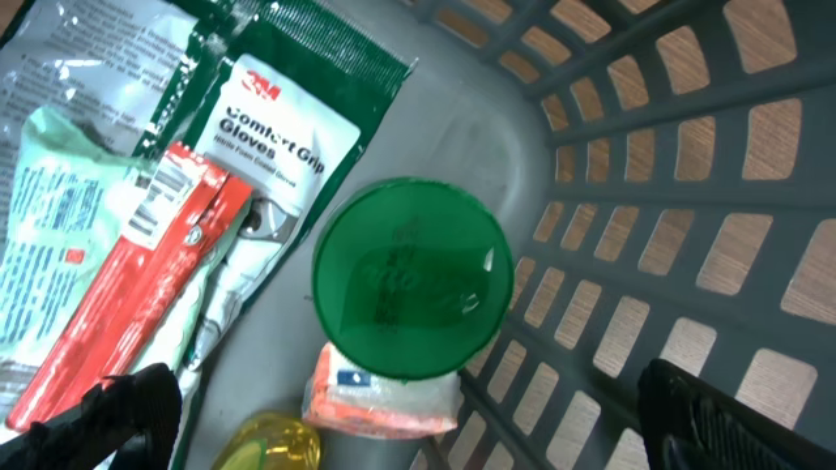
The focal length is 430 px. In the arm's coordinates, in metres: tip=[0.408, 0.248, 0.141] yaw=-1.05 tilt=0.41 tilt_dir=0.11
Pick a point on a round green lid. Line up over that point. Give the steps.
Round green lid: pixel (413, 272)
Going straight down, the gripper lands at: (397, 334)
Offset right in the image: about 0.005 m
Offset up in the image: about 0.019 m
Image right, in the arm's axes = (cos(yaw), sin(yaw)) = (cos(-1.05), sin(-1.05)) = (0.498, -0.867)
Image up, in the arm's axes = (-sin(yaw), cos(yaw)) = (0.867, 0.498)
Move = offset right * image right + offset up * image up = 0.005 * (0.498, -0.867) + 0.019 * (0.867, 0.498) = (0.019, 0.005) m
New position = tip + move = (0.408, 0.248) + (0.019, 0.005) = (0.427, 0.253) m
Distance to move = sqrt(0.019^2 + 0.005^2) = 0.01965 m
Lined up before moving (within 0.02 m)? 0.01965 < 0.02, so yes
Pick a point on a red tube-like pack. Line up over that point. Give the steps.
Red tube-like pack: pixel (196, 197)
Going straight down, the gripper lands at: (397, 334)
Offset right in the image: about -0.072 m
Offset up in the image: about 0.041 m
Image right, in the arm's axes = (cos(yaw), sin(yaw)) = (cos(-1.05), sin(-1.05)) = (0.498, -0.867)
Image up, in the arm's axes = (-sin(yaw), cos(yaw)) = (0.867, 0.498)
Move = offset right * image right + offset up * image up = -0.072 * (0.498, -0.867) + 0.041 * (0.867, 0.498) = (0.000, 0.083) m
New position = tip + move = (0.408, 0.248) + (0.000, 0.083) = (0.408, 0.331) m
Distance to move = sqrt(0.000^2 + 0.083^2) = 0.083 m
Lined up before moving (within 0.02 m)? 0.083 >= 0.02, so no
